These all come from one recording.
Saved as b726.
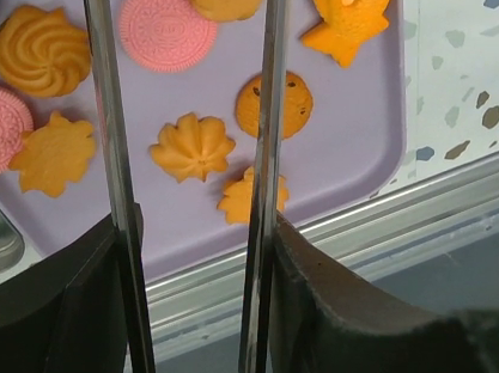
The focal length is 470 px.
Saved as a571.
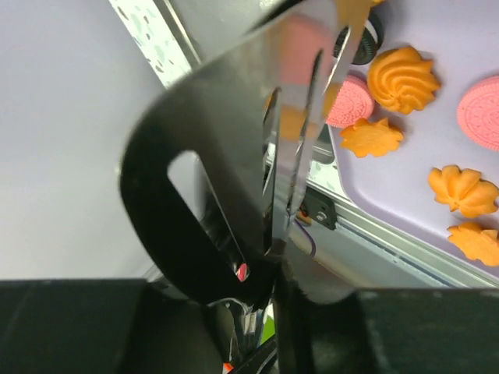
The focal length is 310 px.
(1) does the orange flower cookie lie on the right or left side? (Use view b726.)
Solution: Left.
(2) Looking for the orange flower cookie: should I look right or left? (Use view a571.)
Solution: Right.
